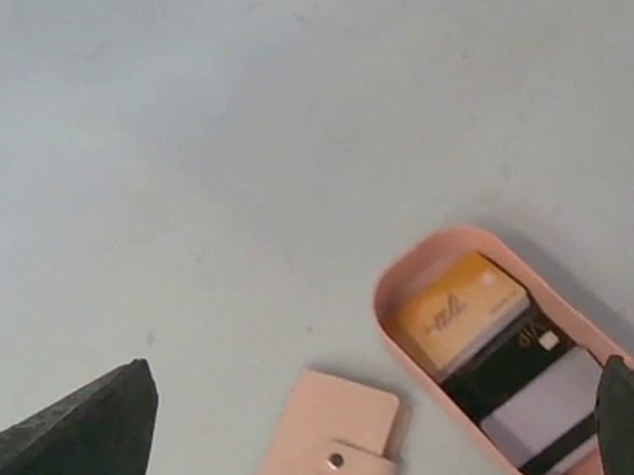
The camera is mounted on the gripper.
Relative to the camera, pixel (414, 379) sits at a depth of 52 cm.
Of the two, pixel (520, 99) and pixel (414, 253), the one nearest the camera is pixel (414, 253).
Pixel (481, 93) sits 63 cm from the camera.
